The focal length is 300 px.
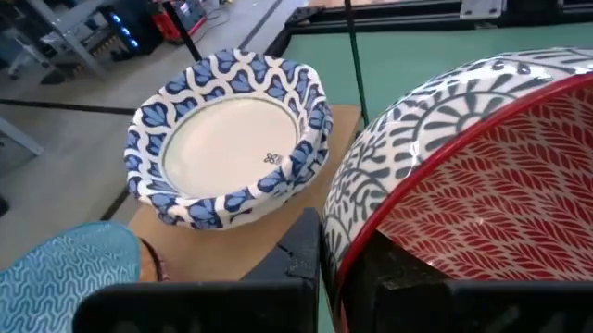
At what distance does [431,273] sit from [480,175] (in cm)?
8.6

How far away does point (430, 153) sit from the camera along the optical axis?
67mm

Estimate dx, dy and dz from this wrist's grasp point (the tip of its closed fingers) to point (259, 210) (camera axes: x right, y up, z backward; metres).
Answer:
(-0.040, -0.012, -0.118)

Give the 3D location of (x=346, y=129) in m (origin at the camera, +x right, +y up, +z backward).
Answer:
(0.050, 0.042, -0.321)

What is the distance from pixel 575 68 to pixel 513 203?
0.083 m

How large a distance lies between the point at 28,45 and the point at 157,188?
413.1 cm

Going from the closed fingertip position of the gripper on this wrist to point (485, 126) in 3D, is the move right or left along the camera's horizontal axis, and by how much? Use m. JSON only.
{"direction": "right", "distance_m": 0.030}

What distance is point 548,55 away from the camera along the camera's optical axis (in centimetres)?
7.2

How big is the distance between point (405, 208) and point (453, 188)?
0.076ft

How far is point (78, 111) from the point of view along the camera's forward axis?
2.775 m

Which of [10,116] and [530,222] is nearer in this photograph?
[530,222]

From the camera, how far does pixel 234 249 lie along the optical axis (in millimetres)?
265

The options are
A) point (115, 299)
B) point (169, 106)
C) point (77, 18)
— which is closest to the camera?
point (115, 299)

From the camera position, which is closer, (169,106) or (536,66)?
(536,66)

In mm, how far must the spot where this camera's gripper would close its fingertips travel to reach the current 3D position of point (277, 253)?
42

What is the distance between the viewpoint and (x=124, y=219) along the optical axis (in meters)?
1.709

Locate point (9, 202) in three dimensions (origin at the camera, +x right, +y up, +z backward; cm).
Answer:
(-210.2, -23.7, -215.9)

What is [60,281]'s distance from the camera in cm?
21.9

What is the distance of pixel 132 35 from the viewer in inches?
115.21

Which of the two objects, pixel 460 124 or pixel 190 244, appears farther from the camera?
pixel 190 244

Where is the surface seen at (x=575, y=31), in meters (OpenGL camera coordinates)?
(0.348, 0.174, -0.375)

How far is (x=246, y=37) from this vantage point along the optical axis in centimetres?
273.2

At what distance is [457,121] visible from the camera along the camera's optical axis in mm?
68

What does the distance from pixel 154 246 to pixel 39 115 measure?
3679 mm

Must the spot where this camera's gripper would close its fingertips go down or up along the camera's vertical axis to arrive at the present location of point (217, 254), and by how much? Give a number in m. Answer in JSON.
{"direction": "down", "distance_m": 0.057}

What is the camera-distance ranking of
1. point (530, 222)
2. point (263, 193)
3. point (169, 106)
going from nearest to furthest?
point (530, 222) → point (263, 193) → point (169, 106)

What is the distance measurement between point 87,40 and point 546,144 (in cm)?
384.3
